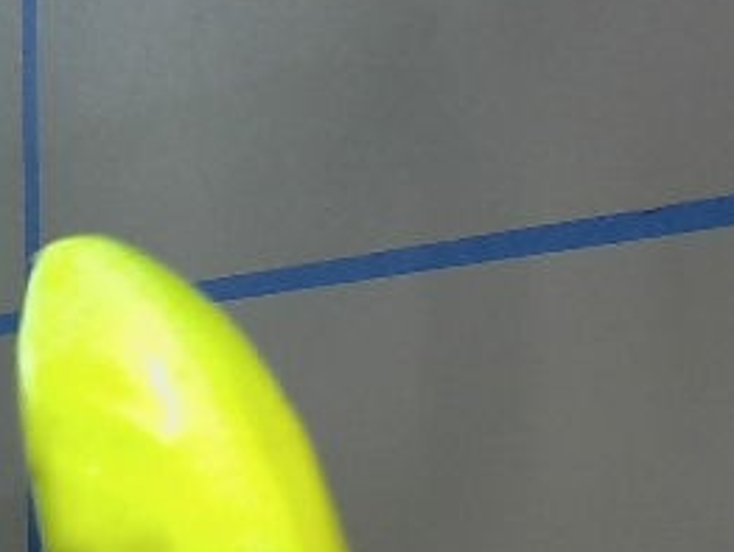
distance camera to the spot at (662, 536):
42.3cm
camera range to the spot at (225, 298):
54.0cm
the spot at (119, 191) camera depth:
58.0cm
